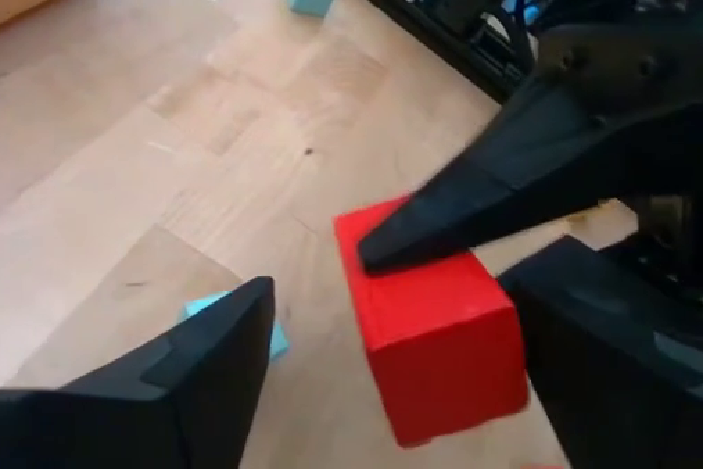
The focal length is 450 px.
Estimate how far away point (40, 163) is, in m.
0.188
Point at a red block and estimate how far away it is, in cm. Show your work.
Location: (436, 314)
Edge pixels: (362, 336), (502, 292)
Size in pixels = sqrt((502 - 362)**2 + (336 - 292)**2) = 147 px
Physical size ~ 2.8 cm
Depth = focal length * physical size / size in pixels = 450 * 2.8 / 147 = 8.6 cm
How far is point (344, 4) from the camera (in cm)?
36.0
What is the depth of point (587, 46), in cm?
10.1
